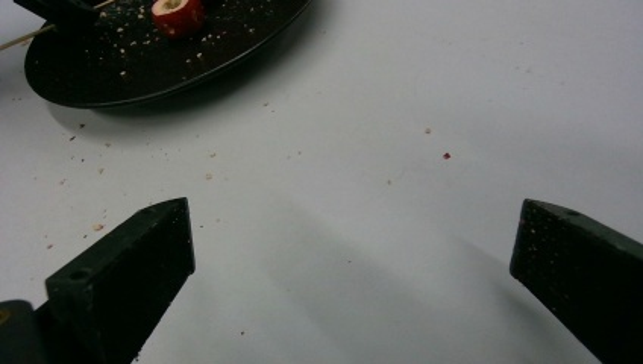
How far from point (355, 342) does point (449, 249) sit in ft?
0.147

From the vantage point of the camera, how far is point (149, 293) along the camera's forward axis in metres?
0.070

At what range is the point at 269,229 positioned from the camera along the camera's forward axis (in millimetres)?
133

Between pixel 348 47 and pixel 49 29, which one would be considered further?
pixel 49 29

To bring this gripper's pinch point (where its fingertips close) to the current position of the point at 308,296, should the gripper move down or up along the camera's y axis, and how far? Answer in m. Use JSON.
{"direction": "down", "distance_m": 0.032}

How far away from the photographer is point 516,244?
0.275 ft

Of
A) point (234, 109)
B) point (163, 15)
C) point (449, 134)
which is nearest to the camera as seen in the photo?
point (449, 134)

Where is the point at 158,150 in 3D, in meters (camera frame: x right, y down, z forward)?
(-0.085, -0.017, 0.173)

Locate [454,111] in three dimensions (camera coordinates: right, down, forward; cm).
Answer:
(6.0, -3.2, 14.8)

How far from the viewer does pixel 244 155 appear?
0.159 m

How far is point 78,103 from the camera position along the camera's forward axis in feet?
0.566

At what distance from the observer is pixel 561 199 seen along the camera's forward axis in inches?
4.56

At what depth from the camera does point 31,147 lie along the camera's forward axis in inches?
7.76

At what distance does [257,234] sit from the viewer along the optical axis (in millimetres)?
133

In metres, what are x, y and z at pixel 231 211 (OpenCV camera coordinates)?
(-0.038, 0.012, 0.142)

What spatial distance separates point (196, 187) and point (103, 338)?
0.335 feet

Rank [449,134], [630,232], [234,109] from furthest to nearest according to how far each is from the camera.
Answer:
[234,109] > [449,134] > [630,232]

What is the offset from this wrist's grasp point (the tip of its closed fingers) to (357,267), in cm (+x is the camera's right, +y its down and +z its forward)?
(0.4, 2.2, 0.5)

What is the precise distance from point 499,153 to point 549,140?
0.020 metres

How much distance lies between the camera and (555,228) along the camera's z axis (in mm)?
72

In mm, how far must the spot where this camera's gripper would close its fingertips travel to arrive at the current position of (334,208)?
21

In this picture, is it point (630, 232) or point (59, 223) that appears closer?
point (630, 232)

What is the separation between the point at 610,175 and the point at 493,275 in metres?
0.059

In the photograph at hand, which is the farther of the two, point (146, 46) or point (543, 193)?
point (146, 46)

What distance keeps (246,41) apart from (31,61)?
0.148 meters

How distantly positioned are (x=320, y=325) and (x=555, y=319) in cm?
7.1

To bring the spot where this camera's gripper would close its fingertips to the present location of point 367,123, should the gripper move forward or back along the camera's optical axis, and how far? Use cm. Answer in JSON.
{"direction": "forward", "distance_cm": 4.2}
